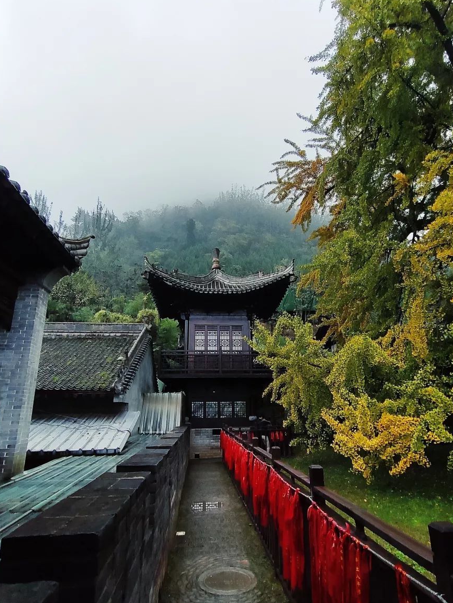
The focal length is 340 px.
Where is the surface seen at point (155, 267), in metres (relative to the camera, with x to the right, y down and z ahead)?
(-3.66, -1.73, 17.75)

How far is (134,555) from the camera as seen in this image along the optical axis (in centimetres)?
226

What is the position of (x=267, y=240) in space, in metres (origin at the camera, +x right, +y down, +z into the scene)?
(8.31, -12.41, 71.20)

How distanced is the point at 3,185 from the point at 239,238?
66923mm

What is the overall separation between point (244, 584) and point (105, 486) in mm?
2672

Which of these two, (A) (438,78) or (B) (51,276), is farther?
(A) (438,78)

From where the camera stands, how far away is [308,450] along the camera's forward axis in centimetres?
934

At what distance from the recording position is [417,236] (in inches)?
275

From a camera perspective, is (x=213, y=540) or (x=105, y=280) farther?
(x=105, y=280)

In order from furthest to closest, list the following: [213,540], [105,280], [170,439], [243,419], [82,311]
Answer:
[105,280] → [82,311] → [243,419] → [170,439] → [213,540]

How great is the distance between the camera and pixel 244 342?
58.8 feet

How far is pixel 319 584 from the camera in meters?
2.46

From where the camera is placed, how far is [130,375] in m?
10.5

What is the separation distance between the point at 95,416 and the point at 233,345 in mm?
9407

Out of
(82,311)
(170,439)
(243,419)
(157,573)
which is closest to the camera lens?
(157,573)

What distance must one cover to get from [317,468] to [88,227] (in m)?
72.8

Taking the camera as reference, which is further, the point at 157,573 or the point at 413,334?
the point at 413,334

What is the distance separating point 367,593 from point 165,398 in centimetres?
1253

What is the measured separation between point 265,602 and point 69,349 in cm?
1107

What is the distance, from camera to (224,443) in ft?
40.0

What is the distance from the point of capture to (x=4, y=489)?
4.24 m

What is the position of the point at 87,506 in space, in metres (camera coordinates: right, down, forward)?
(-0.75, 1.12, 1.83)

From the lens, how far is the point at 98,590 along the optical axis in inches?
55.8
